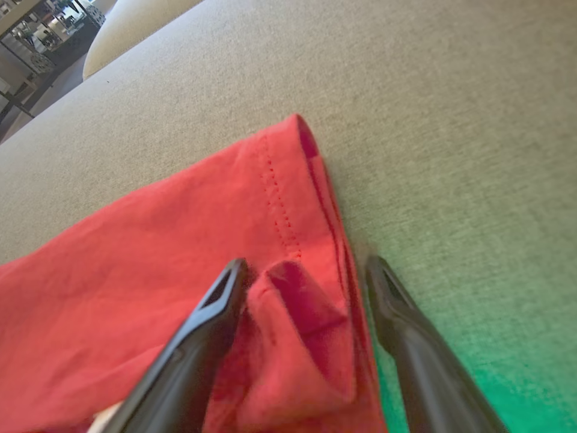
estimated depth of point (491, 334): 0.07 meters
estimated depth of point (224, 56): 0.19 meters
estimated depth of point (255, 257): 0.11 meters
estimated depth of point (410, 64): 0.12 meters
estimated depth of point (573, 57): 0.10 meters
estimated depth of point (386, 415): 0.07 meters
